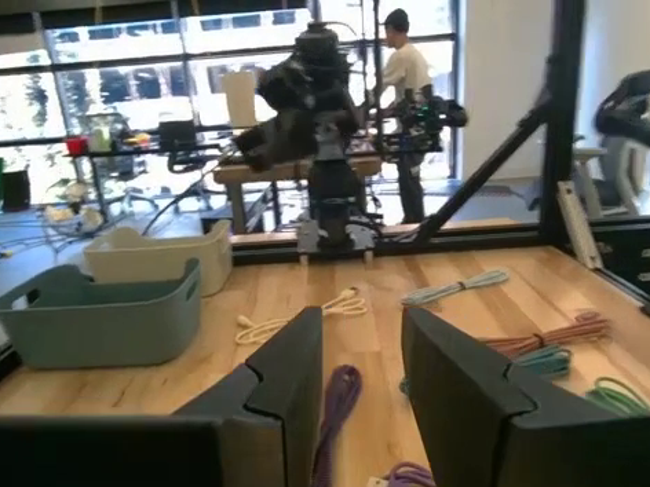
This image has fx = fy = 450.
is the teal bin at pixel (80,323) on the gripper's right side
No.
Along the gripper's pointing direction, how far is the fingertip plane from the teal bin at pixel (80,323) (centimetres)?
In the gripper's forward direction, the gap from the tips to the teal bin at pixel (80,323) measures 30.0cm.
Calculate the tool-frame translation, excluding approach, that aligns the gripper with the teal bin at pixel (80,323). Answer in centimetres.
The alignment correction needed for the teal bin at pixel (80,323) in the end effector's frame is 25.8cm left and 16.6cm down.
